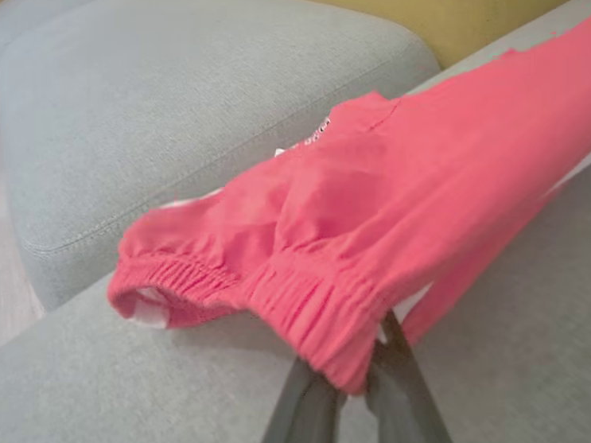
How far is the surface at [24, 294] located from the surface at [271, 133]? Roughly is fine. Answer: The surface at [24, 294] and the surface at [271, 133] sit about 81 cm from each other.
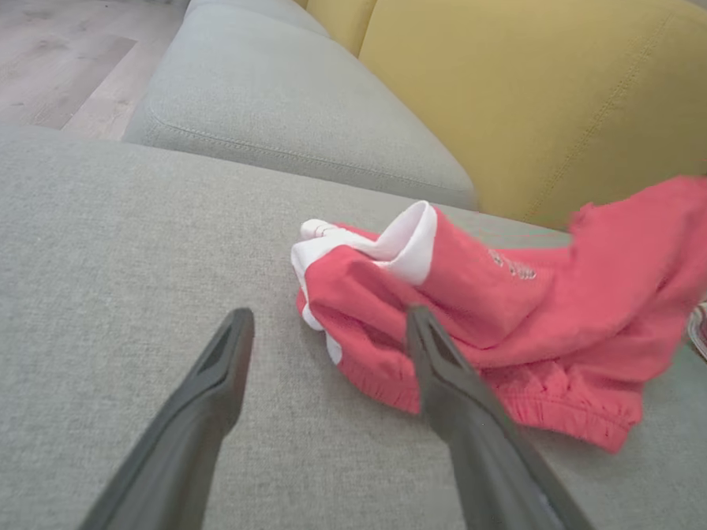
How far is the surface at [126, 219] located from the surface at [2, 393]? Roughly is fine. Answer: The surface at [126, 219] and the surface at [2, 393] sit about 13 cm from each other.
